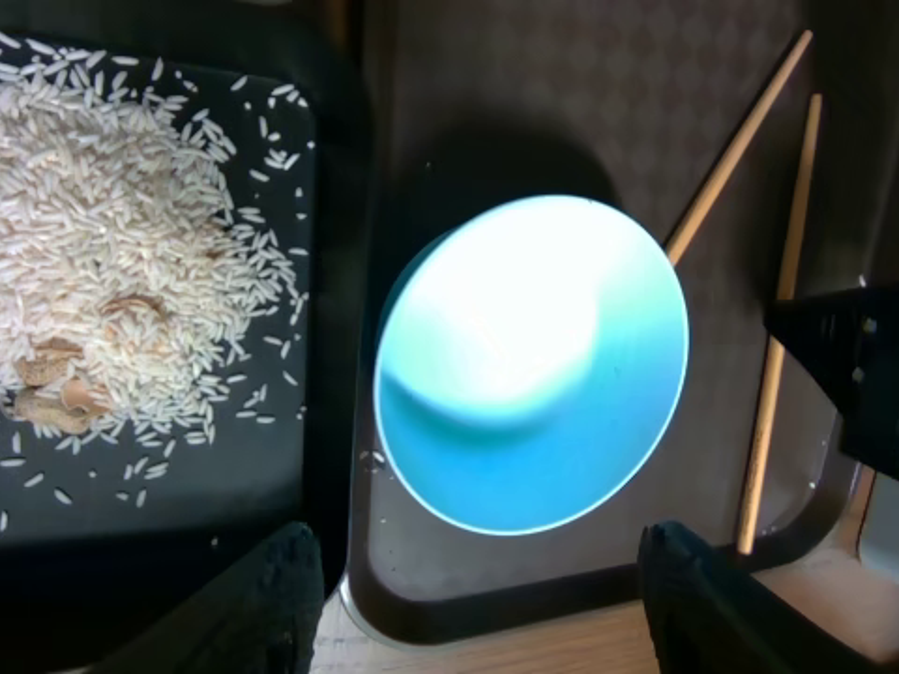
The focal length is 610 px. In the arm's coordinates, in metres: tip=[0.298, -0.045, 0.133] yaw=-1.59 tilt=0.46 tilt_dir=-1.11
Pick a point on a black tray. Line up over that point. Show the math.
Black tray: at (29, 607)
Spot straight below the gripper: (319, 347)
Error right in the picture: about -0.098 m
Error up in the picture: about -0.079 m
Picture right, in the arm's axes = (cos(yaw), sin(yaw)) = (cos(-1.59), sin(-1.59)) = (-0.019, -1.000)
Picture up, in the arm's axes = (-sin(yaw), cos(yaw)) = (1.000, -0.019)
Move = error right * picture right + error up * picture up = -0.098 * (-0.019, -1.000) + (-0.079) * (1.000, -0.019) = (-0.077, 0.100) m
New position = tip + move = (0.298, -0.045) + (-0.077, 0.100) = (0.221, 0.055) m
Length of the move = sqrt((-0.077)^2 + 0.100^2) = 0.126 m
Lined up before the move (within 0.02 m)? 0.126 >= 0.02, so no
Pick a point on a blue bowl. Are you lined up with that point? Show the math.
Blue bowl: at (532, 352)
Spot straight below the gripper: (319, 347)
Error right in the picture: about 0.087 m
Error up in the picture: about -0.011 m
Picture right, in the arm's axes = (cos(yaw), sin(yaw)) = (cos(-1.59), sin(-1.59)) = (-0.019, -1.000)
Picture up, in the arm's axes = (-sin(yaw), cos(yaw)) = (1.000, -0.019)
Move = error right * picture right + error up * picture up = 0.087 * (-0.019, -1.000) + (-0.011) * (1.000, -0.019) = (-0.013, -0.087) m
New position = tip + move = (0.298, -0.045) + (-0.013, -0.087) = (0.285, -0.132) m
Length of the move = sqrt((-0.013)^2 + (-0.087)^2) = 0.088 m
Lined up (within 0.02 m)? 0.088 >= 0.02, so no
